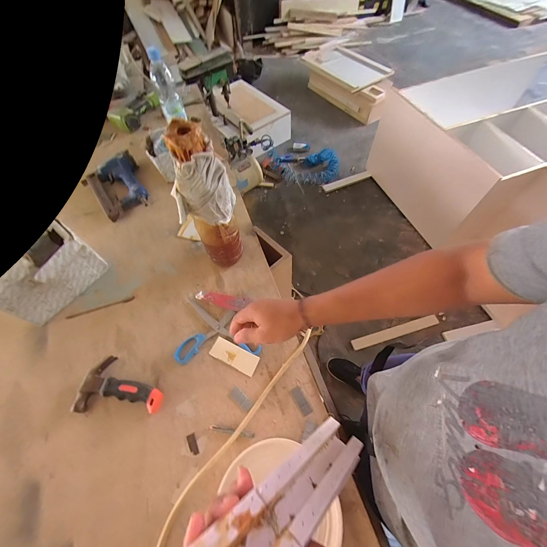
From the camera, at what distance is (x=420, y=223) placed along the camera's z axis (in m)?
1.726

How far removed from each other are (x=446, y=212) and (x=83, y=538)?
1938 mm

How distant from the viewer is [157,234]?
2.265ft

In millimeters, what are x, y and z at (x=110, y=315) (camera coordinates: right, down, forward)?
(-370, 94, 588)

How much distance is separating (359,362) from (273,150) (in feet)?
5.010

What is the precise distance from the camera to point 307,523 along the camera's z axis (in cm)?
21.8

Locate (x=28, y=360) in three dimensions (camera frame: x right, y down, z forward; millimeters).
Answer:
(-507, 181, 538)

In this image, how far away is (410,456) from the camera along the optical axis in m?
0.288

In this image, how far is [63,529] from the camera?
409 millimetres

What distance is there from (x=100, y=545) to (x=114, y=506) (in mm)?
46

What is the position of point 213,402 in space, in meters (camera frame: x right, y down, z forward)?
(-0.112, 0.240, 0.485)

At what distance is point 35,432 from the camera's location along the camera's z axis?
0.478 meters

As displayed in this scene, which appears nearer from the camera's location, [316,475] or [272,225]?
[316,475]

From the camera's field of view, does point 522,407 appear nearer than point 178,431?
Yes

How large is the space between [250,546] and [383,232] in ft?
5.776

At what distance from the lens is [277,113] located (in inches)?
80.01

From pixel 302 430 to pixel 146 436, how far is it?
28.1 cm

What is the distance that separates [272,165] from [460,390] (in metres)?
1.983

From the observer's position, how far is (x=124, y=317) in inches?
22.95

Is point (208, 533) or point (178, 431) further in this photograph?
point (178, 431)

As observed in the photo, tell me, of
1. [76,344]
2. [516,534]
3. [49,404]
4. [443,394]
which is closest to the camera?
[516,534]

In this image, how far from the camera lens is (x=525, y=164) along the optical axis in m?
1.207

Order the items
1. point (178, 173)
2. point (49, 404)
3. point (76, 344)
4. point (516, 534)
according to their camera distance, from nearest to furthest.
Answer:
point (516, 534) → point (178, 173) → point (49, 404) → point (76, 344)
